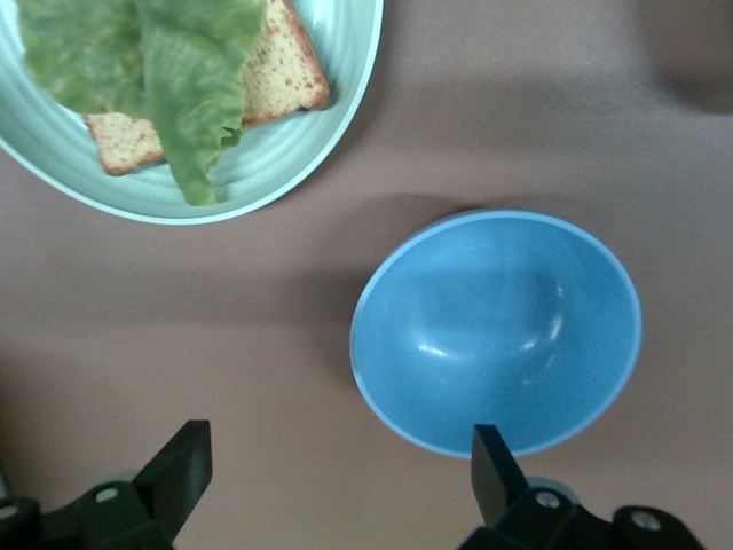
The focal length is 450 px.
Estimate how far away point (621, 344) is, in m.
0.212
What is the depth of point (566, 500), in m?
0.104
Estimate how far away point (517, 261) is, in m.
0.242
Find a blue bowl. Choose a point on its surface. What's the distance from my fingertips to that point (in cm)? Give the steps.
Where the fingertips would meet: pixel (342, 447), depth ≈ 16.4 cm
Blue bowl: pixel (495, 332), depth ≈ 26.3 cm
Forward = object depth − fingertip depth = 26.3 − 16.4 = 9.9 cm
Right of the fingertips ≈ 8.5 cm
Down from the fingertips ≈ -3.1 cm
Distance = √(forward² + right² + down²) = √(9.9² + 8.5² + (-3.1)²) = 13.4 cm
